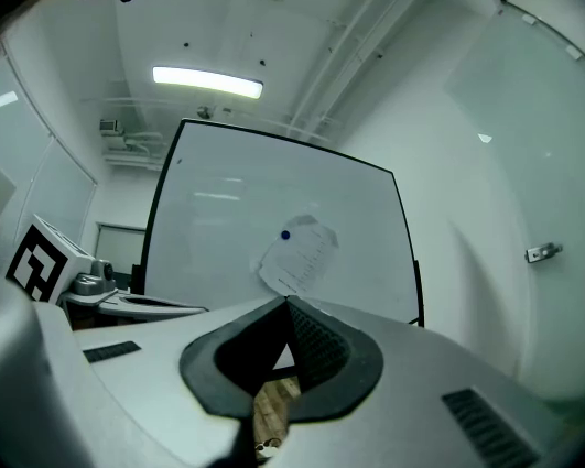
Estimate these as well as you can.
the surface at (388, 296) / the surface at (410, 117) distance ... 157cm
the surface at (400, 172) / the surface at (253, 184) distance ... 141cm
the surface at (193, 131) / the surface at (273, 183) distance ... 39cm
